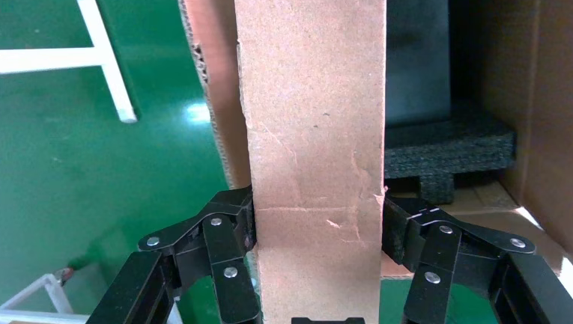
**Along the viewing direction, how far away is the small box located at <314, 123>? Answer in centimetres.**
12.9

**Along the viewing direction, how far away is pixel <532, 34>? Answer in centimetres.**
31.8

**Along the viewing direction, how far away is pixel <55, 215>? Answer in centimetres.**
163.8

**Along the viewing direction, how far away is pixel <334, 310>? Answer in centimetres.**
14.5

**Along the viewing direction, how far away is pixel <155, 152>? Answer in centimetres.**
132.2

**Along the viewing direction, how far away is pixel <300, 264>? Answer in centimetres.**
14.2

